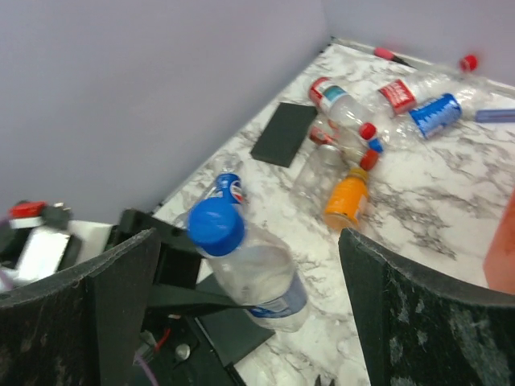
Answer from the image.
- Please indicate whether the orange bottle located at <348, 201> is to the right or left of the gripper jaws in the image.
- Right
- As seen in the frame, should the orange bottle located at <348, 201> be carried up or down to reach the blue-labelled bottle located at <251, 261>?
- Down
- The blue-labelled bottle located at <251, 261> is staying where it is; to get the orange bottle located at <348, 201> there, must it go farther from the camera or closer to it?
- Closer
- Look at the orange bottle located at <348, 201>: is the blue-labelled bottle located at <251, 261> to its left or its right in the photo?
- Left
